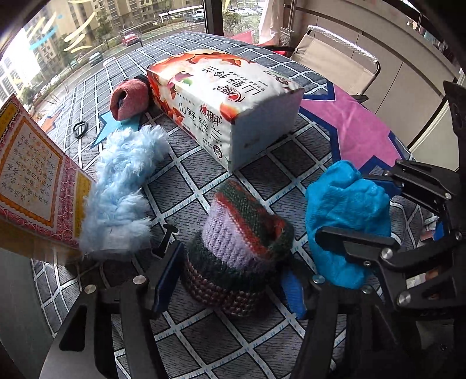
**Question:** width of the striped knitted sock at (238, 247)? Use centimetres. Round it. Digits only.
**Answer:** 5

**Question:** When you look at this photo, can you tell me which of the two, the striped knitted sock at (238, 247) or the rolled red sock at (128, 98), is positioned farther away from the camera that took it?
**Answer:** rolled red sock

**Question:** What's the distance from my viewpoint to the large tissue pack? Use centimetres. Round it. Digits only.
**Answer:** 11

